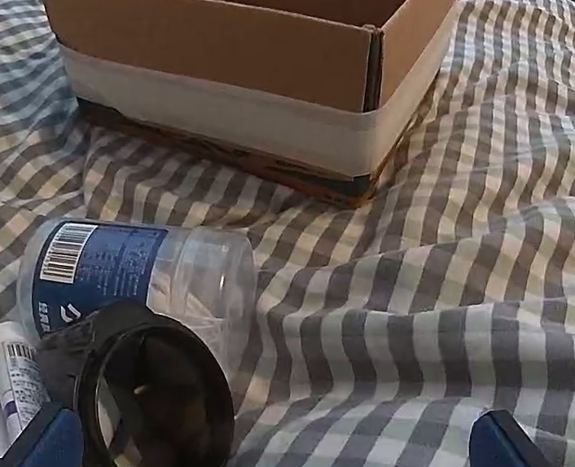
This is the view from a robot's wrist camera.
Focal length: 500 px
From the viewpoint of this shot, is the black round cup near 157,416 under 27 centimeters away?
Yes
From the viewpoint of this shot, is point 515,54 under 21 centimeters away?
No
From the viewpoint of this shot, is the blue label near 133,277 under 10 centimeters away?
No
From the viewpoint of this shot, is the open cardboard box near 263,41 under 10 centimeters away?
No
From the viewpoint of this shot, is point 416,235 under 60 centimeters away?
Yes
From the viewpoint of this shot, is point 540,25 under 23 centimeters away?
No
